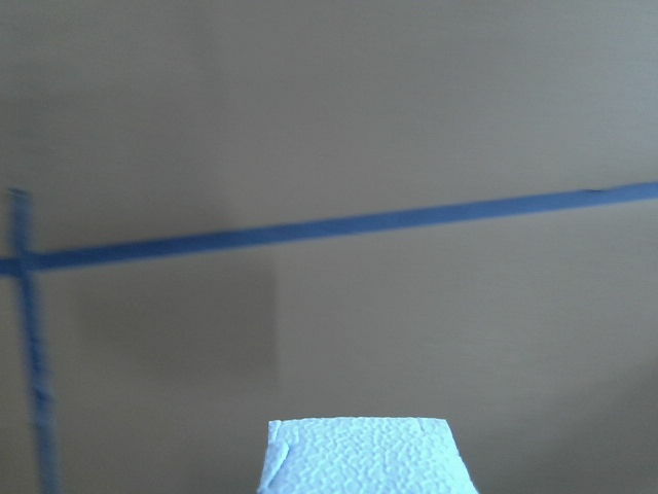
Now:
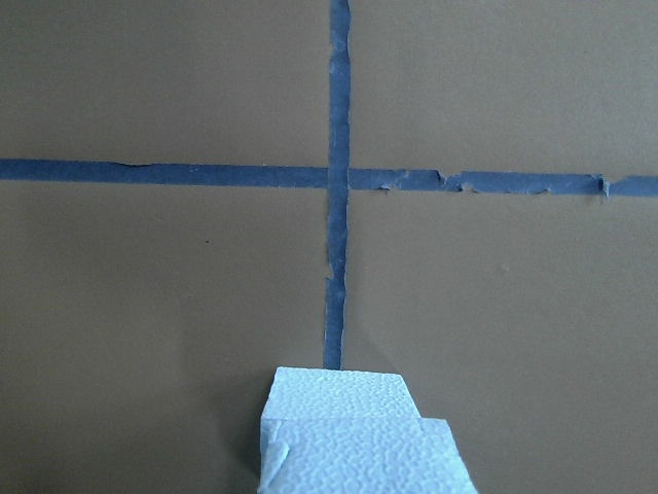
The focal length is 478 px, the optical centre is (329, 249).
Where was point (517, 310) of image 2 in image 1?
out of view
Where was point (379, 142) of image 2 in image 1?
out of view
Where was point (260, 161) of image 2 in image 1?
out of view
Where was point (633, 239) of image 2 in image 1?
out of view
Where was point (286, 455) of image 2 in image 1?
moved
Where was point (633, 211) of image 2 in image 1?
out of view
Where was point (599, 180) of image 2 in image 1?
out of view
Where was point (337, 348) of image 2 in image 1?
out of view
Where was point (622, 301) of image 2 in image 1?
out of view
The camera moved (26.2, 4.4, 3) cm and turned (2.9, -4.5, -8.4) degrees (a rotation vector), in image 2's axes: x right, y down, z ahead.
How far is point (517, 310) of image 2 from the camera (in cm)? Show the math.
Match in image 1: out of view, so can't triangulate
Estimated depth ≈ 23.0 cm
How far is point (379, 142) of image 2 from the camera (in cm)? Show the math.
Match in image 1: out of view, so can't triangulate
Estimated depth ≈ 22.5 cm
